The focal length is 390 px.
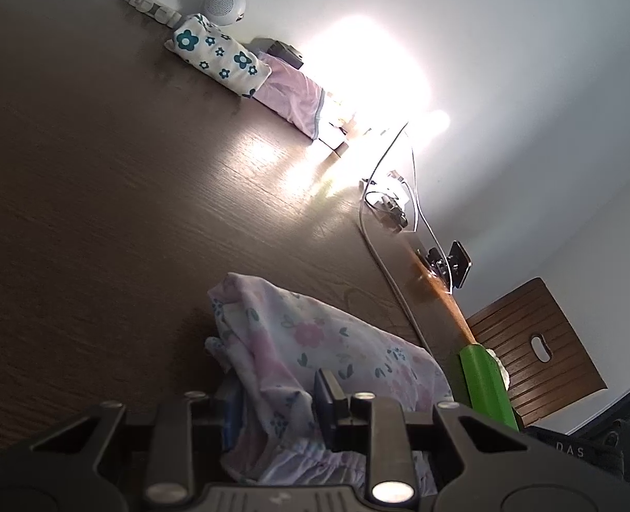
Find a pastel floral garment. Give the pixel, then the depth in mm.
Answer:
(307, 344), 165 mm

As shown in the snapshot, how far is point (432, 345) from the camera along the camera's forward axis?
0.425 metres

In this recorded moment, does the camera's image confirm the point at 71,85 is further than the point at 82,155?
Yes

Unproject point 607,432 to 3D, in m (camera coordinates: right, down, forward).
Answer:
(0.978, 0.539, 0.918)

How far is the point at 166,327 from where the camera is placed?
0.552 feet

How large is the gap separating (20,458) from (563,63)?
1.231 m

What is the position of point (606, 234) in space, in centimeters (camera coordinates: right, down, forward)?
(111.0, -11.0, 118.5)

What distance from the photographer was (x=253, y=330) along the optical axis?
15.2cm

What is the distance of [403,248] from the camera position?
63.8 centimetres

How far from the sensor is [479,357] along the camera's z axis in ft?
1.534

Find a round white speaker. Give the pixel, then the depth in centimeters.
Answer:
(216, 1), 60.2 centimeters

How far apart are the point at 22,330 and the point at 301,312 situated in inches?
4.64

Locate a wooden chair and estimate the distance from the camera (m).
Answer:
(535, 344), 0.955 m

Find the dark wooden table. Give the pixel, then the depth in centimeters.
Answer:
[21, 173], 15.6 centimeters

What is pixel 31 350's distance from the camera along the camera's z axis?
0.360 feet

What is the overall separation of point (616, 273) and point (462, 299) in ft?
2.042

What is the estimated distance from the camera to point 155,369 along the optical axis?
148mm

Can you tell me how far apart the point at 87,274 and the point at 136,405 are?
6.4 cm

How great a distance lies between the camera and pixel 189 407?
0.293 feet

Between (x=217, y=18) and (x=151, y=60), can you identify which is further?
(x=217, y=18)
